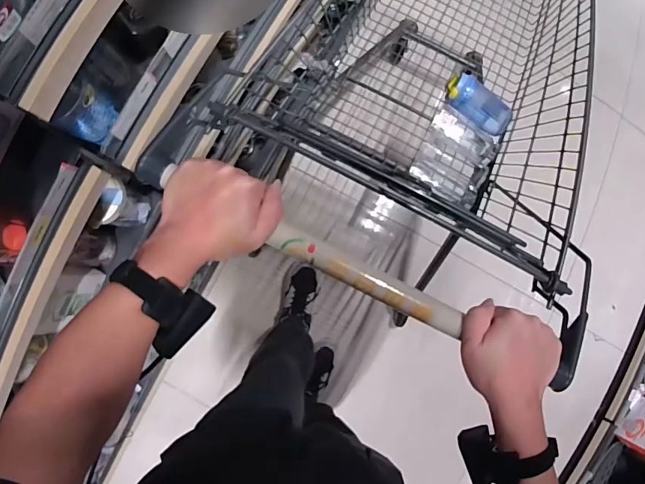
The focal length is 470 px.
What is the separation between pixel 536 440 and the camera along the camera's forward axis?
0.39 metres

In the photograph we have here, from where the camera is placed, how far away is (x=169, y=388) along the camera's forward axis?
1.57 m

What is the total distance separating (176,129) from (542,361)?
450 mm

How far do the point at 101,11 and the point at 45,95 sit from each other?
0.09 metres

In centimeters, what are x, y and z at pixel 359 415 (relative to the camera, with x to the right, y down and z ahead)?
(12.1, 54.7, 138.9)

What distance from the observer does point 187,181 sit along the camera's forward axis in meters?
0.41

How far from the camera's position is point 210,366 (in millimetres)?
1565

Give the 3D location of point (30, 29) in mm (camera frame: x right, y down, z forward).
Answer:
(-239, -172, 295)

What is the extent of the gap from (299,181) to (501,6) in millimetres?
835

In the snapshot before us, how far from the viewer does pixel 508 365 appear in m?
0.40

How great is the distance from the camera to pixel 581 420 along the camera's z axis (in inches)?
53.47

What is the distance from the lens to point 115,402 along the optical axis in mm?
340

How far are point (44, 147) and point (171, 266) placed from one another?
0.950ft

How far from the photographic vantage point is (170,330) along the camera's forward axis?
414mm

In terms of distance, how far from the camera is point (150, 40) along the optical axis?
0.57 metres

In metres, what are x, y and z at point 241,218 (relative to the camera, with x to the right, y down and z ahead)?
(-0.073, -0.021, 0.416)
